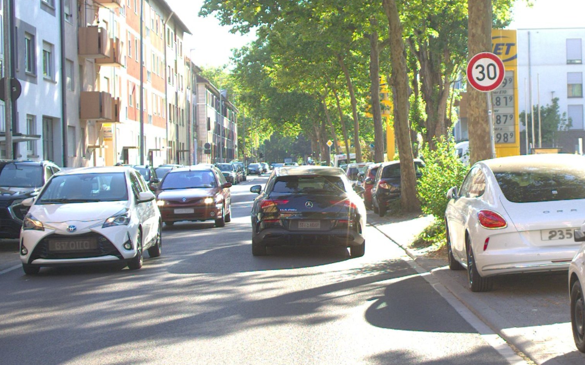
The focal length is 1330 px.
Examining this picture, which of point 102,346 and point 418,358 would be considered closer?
point 418,358

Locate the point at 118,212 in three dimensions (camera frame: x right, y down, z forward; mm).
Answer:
(-2512, 431, 19290)

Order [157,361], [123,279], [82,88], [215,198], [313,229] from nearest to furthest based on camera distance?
[157,361] < [123,279] < [313,229] < [215,198] < [82,88]

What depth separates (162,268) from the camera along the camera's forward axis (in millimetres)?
19750

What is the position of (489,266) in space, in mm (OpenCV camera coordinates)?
(2152, 912, 14524)

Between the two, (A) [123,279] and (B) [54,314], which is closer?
(B) [54,314]

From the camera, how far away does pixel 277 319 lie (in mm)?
13472

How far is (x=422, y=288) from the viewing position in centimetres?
1643

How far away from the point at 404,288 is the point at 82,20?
134 feet

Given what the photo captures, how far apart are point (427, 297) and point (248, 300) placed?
83.5 inches

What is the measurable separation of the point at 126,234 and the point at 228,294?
3.65m

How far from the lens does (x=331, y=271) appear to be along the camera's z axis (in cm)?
1879

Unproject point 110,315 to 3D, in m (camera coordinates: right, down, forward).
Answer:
(-1.92, 1.40, 14.09)

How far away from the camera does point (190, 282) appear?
17.4 metres

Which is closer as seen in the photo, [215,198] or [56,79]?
[215,198]

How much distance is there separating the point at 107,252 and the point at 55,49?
30.7m

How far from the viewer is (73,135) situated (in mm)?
51958

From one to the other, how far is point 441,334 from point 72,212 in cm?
847

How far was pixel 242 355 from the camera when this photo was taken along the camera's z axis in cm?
1097

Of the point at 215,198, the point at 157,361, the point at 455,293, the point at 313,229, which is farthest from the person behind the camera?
the point at 215,198

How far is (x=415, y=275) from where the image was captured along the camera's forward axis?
1833 cm

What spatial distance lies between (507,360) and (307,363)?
1.64 meters

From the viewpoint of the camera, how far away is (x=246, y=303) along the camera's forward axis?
14.8 m
